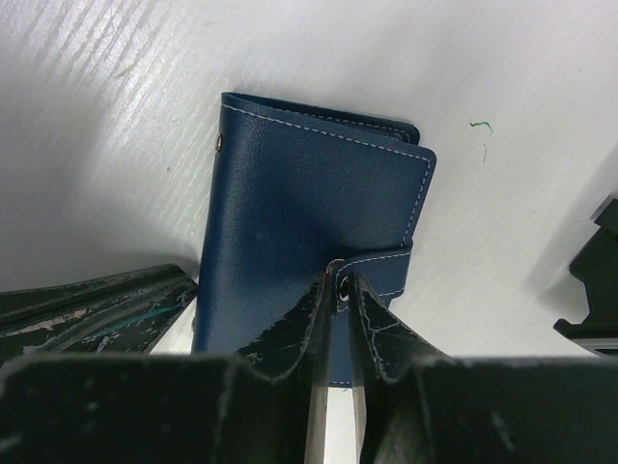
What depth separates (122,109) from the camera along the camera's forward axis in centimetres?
14.2

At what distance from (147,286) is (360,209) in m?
0.08

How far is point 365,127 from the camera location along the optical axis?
15.2 centimetres

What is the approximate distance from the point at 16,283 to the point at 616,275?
242 millimetres

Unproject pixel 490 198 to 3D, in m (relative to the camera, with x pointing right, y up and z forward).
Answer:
(0.079, 0.015, 0.176)

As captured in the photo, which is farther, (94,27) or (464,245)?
(464,245)

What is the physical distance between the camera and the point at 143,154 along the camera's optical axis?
149 mm

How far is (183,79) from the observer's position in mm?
142

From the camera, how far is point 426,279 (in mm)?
187

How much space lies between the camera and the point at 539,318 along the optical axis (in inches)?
8.12

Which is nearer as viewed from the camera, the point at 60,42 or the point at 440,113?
the point at 60,42

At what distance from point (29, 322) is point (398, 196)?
0.392ft

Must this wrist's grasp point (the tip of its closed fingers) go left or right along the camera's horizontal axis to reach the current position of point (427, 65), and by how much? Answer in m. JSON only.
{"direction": "right", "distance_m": 0.033}

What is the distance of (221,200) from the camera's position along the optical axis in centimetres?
14.6

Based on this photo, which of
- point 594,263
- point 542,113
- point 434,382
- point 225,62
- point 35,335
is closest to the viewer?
point 434,382

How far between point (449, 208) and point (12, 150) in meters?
0.16

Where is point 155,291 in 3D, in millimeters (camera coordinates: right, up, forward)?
(-52, -21, 148)

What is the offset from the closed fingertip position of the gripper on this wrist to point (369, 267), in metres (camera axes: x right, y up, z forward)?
(0.012, 0.004, 0.008)

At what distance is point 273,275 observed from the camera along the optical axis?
15.6 cm

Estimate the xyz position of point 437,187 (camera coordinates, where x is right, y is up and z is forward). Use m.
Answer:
(0.054, 0.019, 0.170)

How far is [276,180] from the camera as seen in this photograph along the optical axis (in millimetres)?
144

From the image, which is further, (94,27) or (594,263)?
(594,263)

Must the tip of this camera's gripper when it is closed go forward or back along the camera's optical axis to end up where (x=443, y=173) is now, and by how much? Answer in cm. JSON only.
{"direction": "forward", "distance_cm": 1.9}

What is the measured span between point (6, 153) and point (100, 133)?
0.03 m

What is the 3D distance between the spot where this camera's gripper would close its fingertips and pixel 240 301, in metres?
0.04

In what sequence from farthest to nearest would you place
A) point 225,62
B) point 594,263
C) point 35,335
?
1. point 594,263
2. point 225,62
3. point 35,335

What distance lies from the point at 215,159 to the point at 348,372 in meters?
0.10
